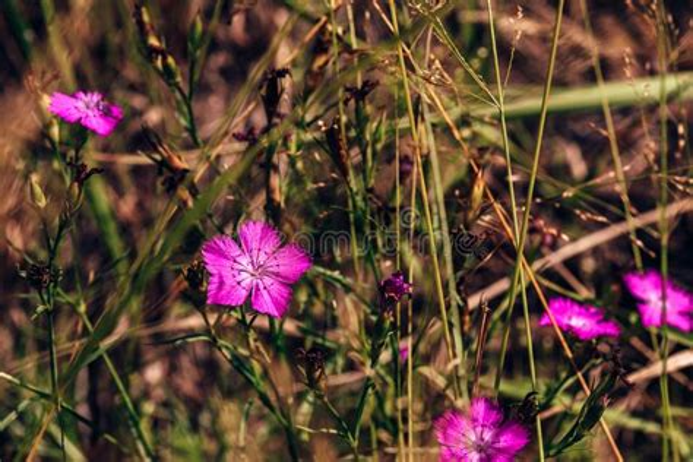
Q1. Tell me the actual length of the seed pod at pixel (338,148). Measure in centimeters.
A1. Roughly 1.5 centimetres.

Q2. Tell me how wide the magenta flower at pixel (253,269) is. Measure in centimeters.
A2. Roughly 2.4 centimetres.

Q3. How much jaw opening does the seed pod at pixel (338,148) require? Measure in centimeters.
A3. Roughly 0.4 centimetres.

